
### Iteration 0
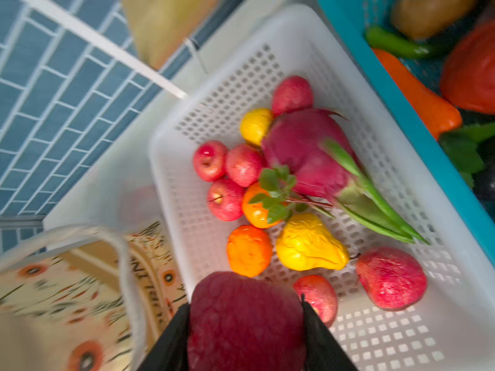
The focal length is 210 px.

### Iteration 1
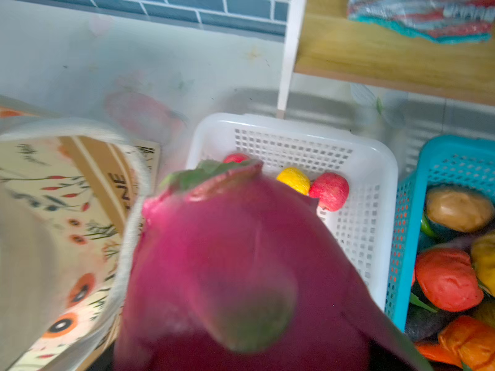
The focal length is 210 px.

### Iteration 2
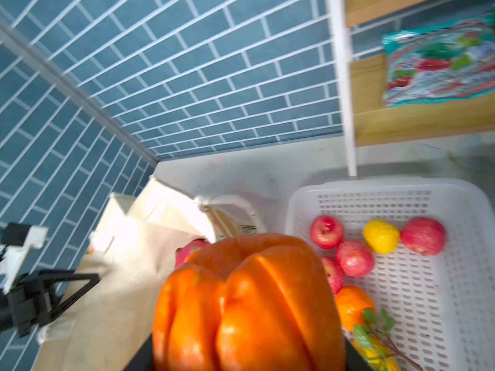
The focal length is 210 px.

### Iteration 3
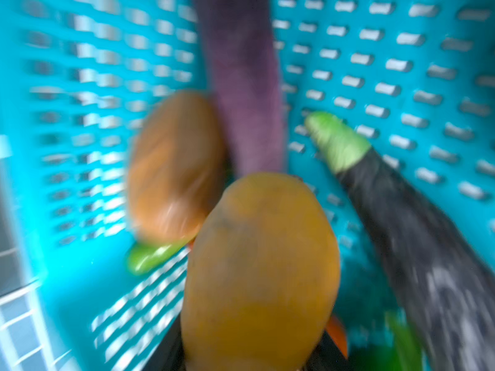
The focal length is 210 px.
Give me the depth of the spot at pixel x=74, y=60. Maybe 10.4cm.
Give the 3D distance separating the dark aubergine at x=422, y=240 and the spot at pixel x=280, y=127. Estimated: 7.2cm.
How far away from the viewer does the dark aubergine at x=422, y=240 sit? About 7.6cm.
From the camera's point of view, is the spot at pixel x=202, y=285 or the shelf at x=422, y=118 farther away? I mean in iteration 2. The shelf at x=422, y=118, it's more distant.
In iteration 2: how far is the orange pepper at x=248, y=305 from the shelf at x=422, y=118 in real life approx 38.6cm
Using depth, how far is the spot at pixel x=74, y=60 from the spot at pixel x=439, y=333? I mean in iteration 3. That's roughly 18.5cm.
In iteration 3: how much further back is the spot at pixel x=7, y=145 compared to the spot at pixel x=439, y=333 Around 3.1cm deeper.
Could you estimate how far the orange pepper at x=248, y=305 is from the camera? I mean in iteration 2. 5.8cm from the camera.
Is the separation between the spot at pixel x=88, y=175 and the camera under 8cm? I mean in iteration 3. No
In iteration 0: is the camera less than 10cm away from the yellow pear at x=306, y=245 No
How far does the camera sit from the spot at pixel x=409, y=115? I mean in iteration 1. It's about 39.0cm away.
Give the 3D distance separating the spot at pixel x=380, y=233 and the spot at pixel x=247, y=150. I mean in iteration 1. I get 21.1cm.
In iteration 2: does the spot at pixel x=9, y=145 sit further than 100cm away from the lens No
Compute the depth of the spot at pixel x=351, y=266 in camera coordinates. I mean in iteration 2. 35.1cm, roughly.
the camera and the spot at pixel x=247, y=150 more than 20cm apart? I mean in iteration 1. Yes
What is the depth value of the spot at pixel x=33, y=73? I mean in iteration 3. It's about 9.7cm away.
